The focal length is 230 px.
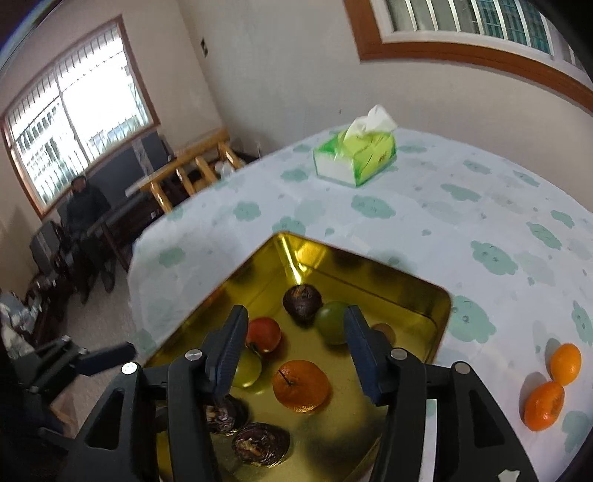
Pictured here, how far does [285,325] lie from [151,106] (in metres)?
2.783

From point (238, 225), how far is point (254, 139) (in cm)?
187.4

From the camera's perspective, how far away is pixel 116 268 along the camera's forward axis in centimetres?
160.7

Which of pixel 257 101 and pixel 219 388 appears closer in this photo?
pixel 219 388

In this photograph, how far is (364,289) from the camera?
0.665ft

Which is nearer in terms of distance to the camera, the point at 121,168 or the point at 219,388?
the point at 219,388

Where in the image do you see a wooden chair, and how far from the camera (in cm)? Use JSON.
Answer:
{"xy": [186, 181], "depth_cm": 75.7}

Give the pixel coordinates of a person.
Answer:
[87,208]

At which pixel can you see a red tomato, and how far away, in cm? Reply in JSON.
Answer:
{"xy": [264, 334], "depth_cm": 17.5}

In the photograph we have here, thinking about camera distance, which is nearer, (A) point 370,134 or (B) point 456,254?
(B) point 456,254

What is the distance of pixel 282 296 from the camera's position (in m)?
0.231

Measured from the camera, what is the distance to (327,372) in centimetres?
16.4

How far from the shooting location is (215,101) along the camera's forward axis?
2.093m

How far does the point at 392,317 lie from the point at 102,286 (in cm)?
225.0

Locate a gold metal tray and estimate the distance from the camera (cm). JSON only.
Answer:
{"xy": [441, 315], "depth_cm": 14.4}

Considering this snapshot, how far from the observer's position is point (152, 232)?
42.4 cm

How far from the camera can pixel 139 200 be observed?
162.3 cm

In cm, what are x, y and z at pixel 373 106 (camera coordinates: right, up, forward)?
(31.6, 59.2, 75.4)

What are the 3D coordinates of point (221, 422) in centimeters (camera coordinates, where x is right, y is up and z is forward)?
(-5.5, -12.7, 12.9)

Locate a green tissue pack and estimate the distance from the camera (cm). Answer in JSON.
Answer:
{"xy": [358, 156], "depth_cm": 31.8}

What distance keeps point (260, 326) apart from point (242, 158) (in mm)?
2361

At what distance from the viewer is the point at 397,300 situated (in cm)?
18.1
